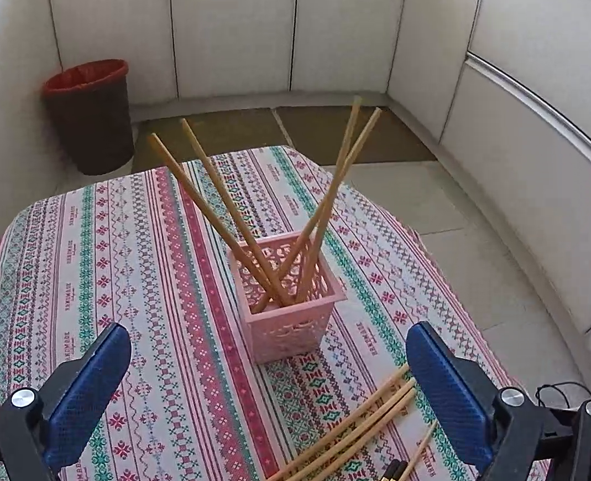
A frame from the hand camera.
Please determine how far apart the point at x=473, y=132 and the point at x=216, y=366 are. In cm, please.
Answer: Just about 89.7 cm.
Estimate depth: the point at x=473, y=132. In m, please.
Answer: Looks like 0.840 m.
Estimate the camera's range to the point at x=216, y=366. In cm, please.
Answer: Around 30.7 cm.
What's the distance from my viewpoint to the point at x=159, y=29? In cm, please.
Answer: I'd say 85.3 cm.
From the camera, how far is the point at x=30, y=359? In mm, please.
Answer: Approximately 270 mm.
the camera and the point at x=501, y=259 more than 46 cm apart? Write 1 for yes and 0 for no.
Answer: 1
